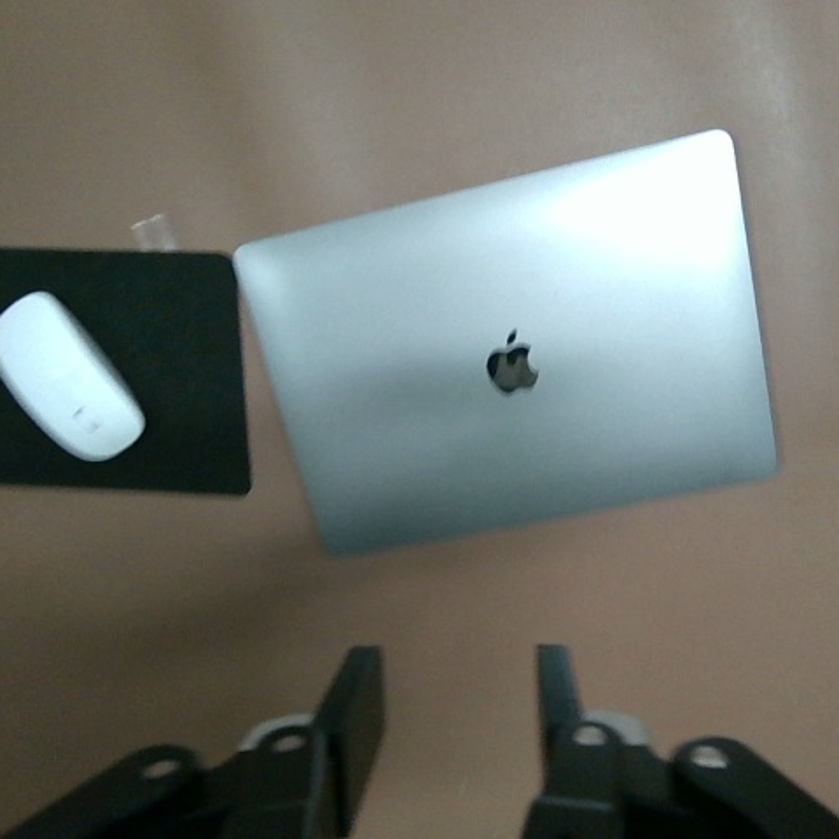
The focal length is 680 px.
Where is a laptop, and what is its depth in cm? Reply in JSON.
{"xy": [528, 348], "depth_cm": 41.9}
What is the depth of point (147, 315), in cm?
43.4
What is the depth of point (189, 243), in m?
0.42
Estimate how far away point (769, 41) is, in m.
0.37
